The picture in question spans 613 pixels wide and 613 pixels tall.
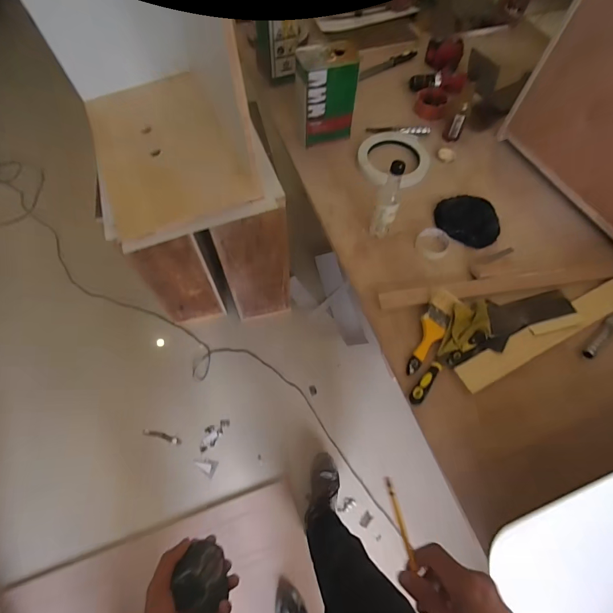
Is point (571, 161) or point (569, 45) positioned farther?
point (571, 161)

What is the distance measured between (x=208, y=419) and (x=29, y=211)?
1.50 metres

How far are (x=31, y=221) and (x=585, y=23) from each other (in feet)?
7.60

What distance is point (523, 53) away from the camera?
1390 millimetres

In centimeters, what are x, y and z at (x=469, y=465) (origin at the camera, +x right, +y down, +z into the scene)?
(31.0, 30.3, 65.5)

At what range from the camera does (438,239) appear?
2.921 feet

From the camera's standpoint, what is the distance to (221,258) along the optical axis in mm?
1203

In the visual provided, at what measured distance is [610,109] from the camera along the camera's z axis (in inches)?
32.12

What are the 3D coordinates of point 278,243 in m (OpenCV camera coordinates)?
(-0.096, -0.219, 1.195)

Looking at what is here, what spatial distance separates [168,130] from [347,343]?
1071mm

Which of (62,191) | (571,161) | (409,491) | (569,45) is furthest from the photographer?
(62,191)

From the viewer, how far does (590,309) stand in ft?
2.59

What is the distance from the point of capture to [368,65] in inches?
49.83

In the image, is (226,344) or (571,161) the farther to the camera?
(226,344)

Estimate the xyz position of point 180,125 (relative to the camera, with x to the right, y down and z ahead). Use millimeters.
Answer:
(-400, -576, 1093)

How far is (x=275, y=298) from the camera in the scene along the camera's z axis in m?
1.50

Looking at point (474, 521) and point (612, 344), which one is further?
point (612, 344)

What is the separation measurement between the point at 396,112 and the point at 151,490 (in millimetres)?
1608

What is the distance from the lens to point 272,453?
1.38 meters

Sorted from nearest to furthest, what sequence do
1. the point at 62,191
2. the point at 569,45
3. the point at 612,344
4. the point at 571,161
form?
the point at 612,344
the point at 569,45
the point at 571,161
the point at 62,191

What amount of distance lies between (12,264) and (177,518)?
1521 mm

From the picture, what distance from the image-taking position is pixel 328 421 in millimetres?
1444

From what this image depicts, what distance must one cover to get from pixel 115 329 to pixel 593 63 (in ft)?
7.34
